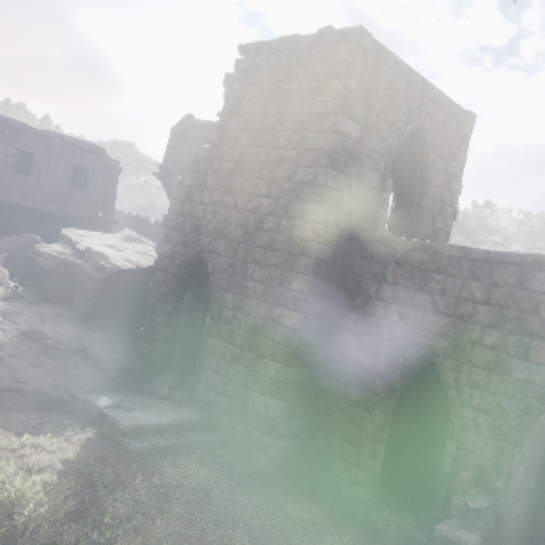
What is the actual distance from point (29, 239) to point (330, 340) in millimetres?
11826

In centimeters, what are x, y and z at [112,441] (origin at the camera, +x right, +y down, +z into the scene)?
(-331, 361, 1283)

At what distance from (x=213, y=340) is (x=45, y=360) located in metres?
4.12

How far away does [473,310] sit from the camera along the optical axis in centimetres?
1099

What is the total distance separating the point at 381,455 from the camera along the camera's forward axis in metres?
12.3

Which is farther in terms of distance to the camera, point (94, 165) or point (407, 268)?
point (94, 165)

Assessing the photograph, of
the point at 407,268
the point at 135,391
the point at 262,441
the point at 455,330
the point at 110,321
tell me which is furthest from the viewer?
the point at 110,321

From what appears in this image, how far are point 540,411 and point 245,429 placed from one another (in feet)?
22.2

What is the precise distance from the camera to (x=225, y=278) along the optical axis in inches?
585

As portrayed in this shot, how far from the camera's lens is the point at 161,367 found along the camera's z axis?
54.2 feet

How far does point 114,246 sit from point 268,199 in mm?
7066

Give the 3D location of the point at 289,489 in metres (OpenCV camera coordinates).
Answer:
(0.47, 4.95, 13.11)

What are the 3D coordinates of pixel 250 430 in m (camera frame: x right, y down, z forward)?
(-0.42, 3.69, 13.50)

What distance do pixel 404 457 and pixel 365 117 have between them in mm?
9106

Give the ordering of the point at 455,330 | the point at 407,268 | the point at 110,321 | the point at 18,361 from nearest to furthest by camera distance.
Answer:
the point at 455,330
the point at 407,268
the point at 18,361
the point at 110,321

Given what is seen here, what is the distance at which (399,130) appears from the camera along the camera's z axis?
14239mm

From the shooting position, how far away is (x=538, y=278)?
10073mm

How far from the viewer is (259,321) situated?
1377 cm

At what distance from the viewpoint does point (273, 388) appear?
43.1ft

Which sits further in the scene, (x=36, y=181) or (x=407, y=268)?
(x=36, y=181)

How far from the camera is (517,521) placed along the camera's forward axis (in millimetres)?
11599

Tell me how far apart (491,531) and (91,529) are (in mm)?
6935

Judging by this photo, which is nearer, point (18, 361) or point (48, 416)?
point (48, 416)
